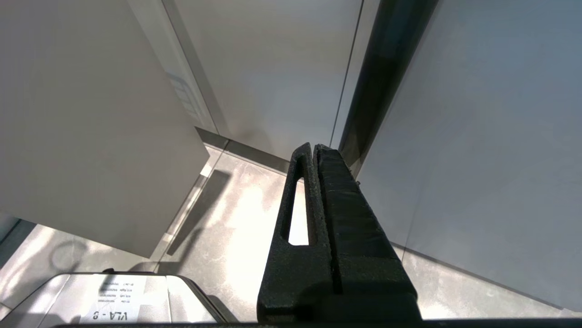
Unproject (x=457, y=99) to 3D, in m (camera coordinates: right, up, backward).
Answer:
(0.176, 0.070, -0.312)

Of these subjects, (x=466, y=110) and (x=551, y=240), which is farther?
(x=551, y=240)

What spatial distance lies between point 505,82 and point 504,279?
2.237 ft

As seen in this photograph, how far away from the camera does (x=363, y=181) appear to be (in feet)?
1.863

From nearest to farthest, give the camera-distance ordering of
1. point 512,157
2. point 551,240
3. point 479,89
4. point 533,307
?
1. point 479,89
2. point 512,157
3. point 551,240
4. point 533,307

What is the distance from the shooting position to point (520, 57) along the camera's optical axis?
0.248 metres

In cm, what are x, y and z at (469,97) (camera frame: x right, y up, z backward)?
(18.5, 7.1, -30.3)

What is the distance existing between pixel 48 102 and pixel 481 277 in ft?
3.292

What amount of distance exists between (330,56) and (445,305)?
75.4cm

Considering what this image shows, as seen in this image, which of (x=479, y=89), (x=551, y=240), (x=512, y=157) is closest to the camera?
(x=479, y=89)

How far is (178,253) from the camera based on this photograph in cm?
80.4

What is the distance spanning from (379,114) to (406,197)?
0.687 feet

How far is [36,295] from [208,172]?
486mm

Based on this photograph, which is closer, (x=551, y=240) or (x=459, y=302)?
(x=551, y=240)

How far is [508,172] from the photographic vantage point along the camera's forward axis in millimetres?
379

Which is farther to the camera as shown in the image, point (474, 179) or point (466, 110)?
point (474, 179)

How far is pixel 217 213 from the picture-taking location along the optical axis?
85.7cm

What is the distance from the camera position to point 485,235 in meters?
0.562

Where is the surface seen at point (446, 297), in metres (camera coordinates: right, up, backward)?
(0.432, -0.369, -0.815)

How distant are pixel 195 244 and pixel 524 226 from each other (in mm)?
745

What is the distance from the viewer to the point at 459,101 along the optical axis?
12.32 inches

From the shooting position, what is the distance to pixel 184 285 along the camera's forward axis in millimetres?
535

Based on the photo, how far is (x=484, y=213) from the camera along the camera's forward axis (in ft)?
1.623
